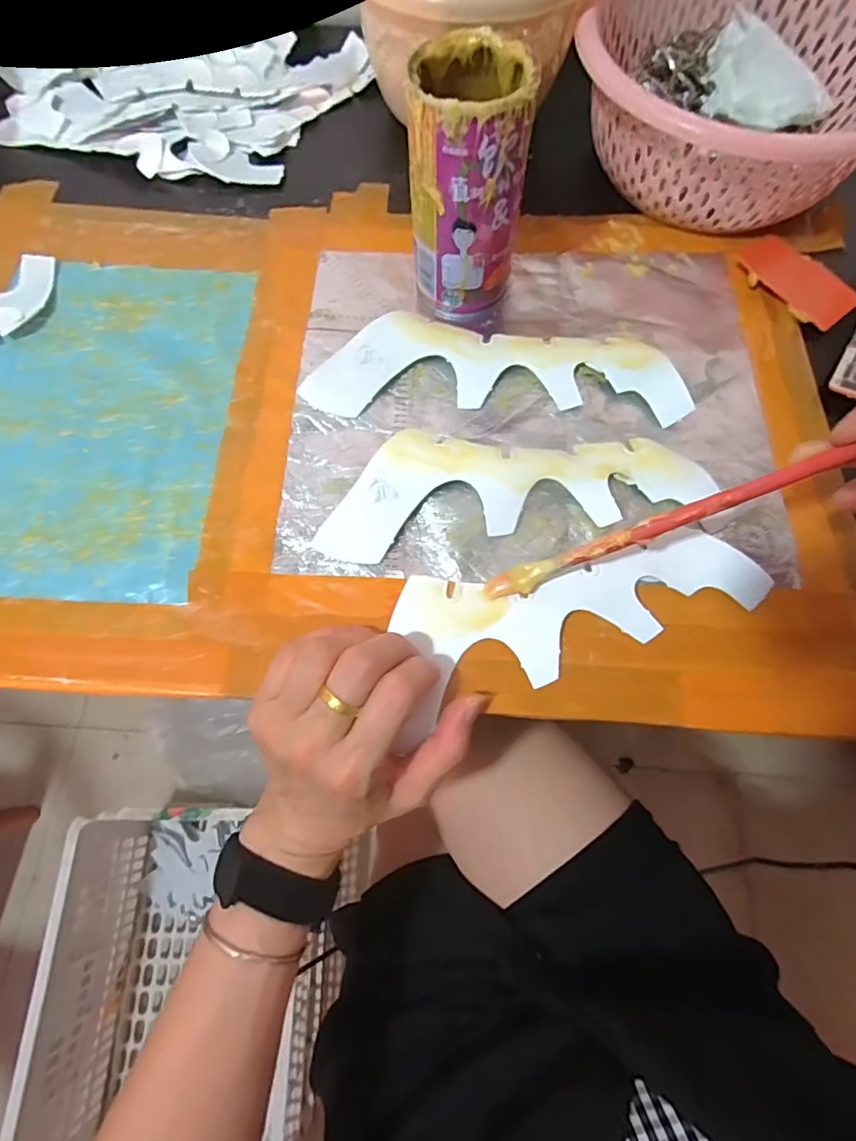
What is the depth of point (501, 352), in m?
0.327
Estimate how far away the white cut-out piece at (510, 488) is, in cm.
30.4
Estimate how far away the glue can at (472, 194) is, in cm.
31.1
